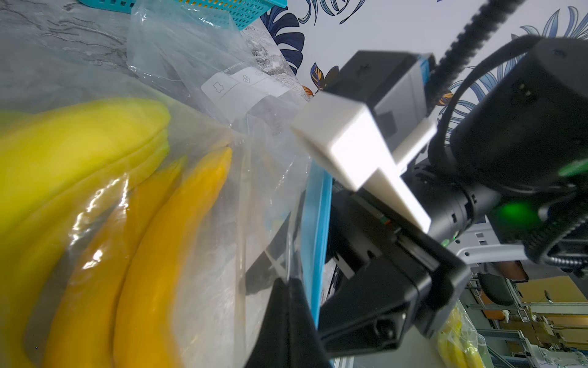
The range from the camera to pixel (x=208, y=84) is 23 cm.
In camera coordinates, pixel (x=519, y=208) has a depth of 14 cm.
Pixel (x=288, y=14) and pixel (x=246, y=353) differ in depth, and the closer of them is pixel (x=246, y=353).
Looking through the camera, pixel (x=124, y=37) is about 25 cm away.
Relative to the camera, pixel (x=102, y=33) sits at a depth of 24 cm.
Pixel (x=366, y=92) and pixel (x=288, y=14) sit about 64 cm from each other.
